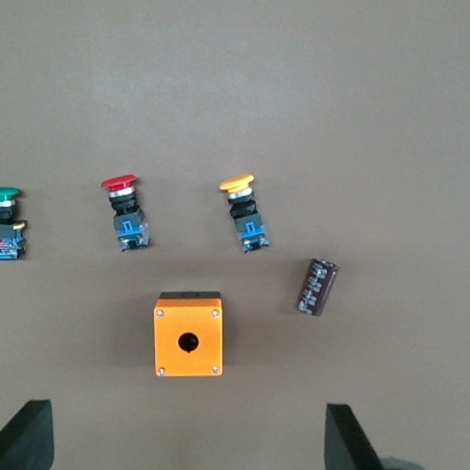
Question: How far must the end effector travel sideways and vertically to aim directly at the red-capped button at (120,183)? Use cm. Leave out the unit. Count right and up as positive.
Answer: [-9.5, 8.7]

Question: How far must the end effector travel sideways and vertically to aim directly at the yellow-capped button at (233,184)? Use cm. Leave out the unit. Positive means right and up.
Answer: [2.4, 8.6]

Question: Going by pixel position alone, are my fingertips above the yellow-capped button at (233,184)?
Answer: no

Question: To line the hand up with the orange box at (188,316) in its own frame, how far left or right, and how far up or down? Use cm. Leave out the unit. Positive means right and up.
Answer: [-2.4, -5.3]

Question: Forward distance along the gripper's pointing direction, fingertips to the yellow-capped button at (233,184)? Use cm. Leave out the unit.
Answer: 34.3

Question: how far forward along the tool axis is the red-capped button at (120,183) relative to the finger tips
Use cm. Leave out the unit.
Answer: 34.1

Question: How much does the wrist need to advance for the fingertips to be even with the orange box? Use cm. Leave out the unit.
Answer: 32.6

